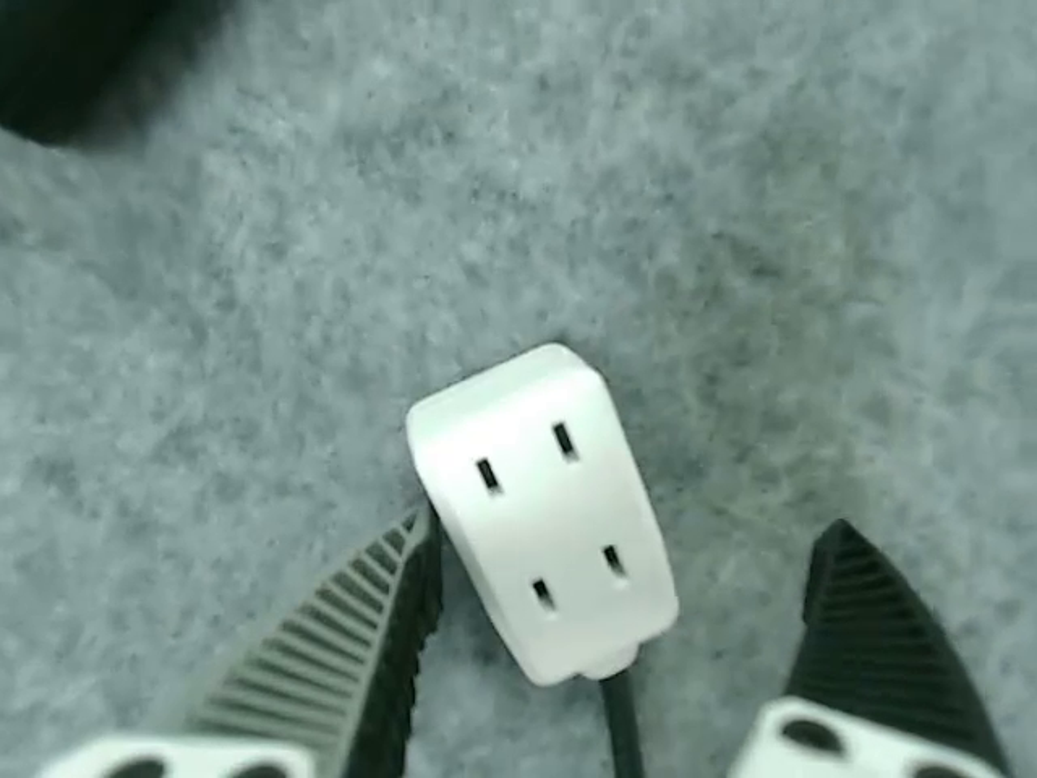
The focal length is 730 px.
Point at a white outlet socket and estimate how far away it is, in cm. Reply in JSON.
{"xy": [541, 535], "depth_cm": 10.5}
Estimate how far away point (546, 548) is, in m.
0.11
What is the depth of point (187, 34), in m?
0.11
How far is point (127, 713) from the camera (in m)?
0.12
